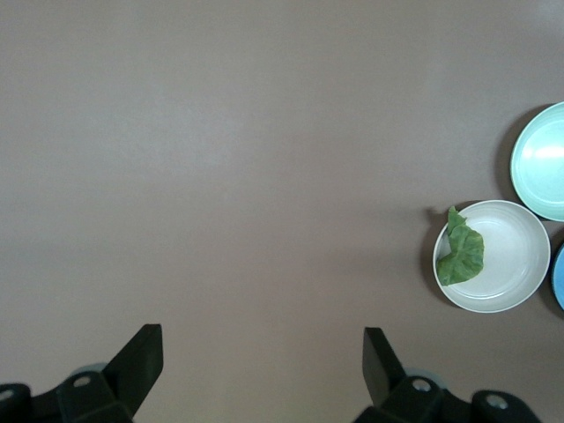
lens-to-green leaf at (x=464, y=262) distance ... 59 cm
